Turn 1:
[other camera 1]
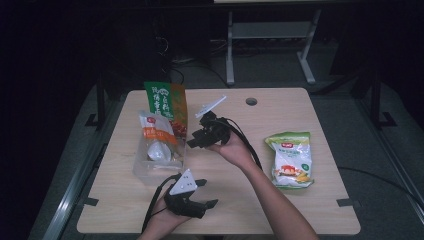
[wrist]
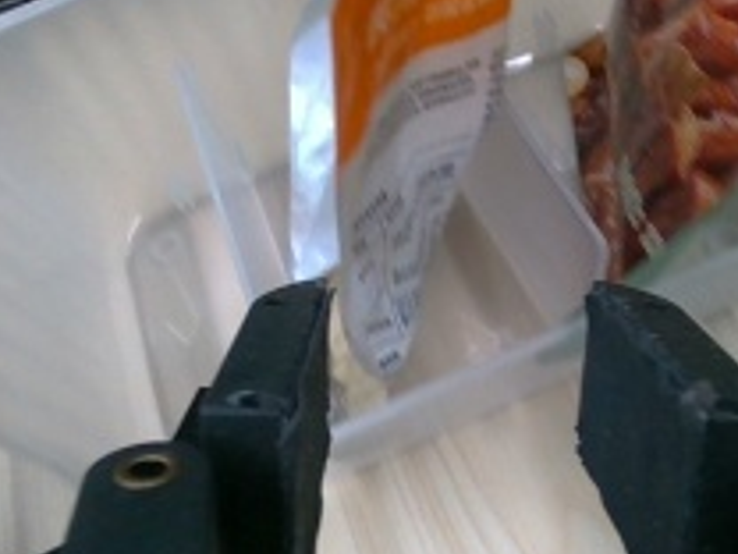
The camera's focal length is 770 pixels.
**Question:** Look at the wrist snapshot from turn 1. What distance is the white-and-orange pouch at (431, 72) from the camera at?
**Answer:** about 184 millimeters

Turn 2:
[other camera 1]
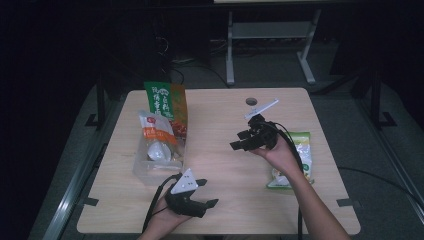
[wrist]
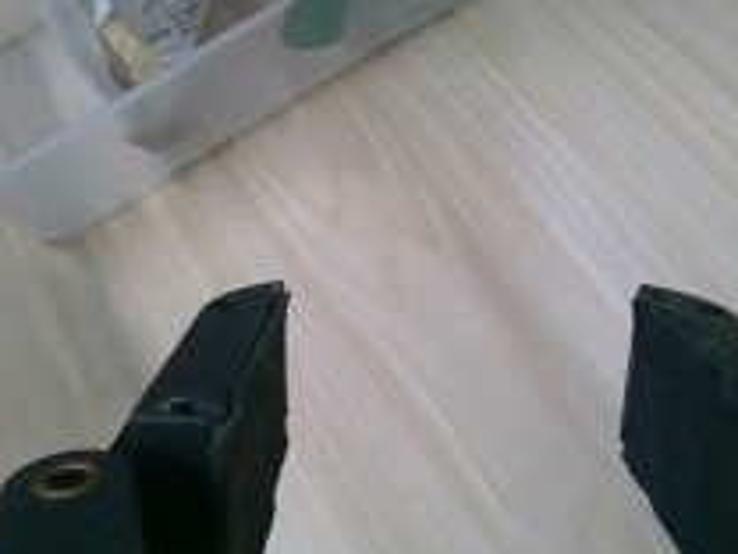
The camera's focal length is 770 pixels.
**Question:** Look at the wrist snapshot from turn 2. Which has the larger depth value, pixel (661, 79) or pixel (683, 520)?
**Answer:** pixel (661, 79)

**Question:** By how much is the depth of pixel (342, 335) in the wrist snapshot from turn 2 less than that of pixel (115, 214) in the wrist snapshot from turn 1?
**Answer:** 40 millimeters

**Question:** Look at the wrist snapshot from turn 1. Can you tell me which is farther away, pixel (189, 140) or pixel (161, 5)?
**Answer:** pixel (189, 140)

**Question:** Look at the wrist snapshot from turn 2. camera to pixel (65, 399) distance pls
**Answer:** about 258 millimeters

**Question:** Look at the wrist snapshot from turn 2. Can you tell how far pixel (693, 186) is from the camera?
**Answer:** about 244 millimeters

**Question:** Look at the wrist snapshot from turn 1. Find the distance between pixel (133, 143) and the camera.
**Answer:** about 271 millimeters

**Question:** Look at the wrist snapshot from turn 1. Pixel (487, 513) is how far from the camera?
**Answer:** about 219 millimeters

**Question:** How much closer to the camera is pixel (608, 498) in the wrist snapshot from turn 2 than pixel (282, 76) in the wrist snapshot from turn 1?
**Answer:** 65 millimeters

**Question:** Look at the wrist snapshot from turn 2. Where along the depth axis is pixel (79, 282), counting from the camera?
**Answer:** about 279 millimeters

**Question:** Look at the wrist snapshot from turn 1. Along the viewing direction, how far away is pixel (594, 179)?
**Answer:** about 250 millimeters

